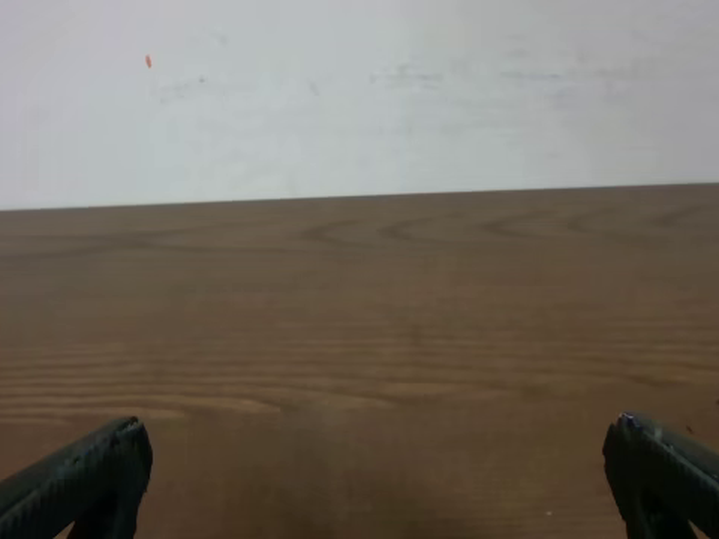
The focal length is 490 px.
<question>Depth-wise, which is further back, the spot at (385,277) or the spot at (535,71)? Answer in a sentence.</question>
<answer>The spot at (535,71) is more distant.</answer>
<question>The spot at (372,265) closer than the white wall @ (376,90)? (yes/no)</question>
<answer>yes</answer>
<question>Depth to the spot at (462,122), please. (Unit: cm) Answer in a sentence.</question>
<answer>I'd estimate 56.6 cm.</answer>
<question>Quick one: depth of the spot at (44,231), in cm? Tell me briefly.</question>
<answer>About 57.0 cm from the camera.</answer>
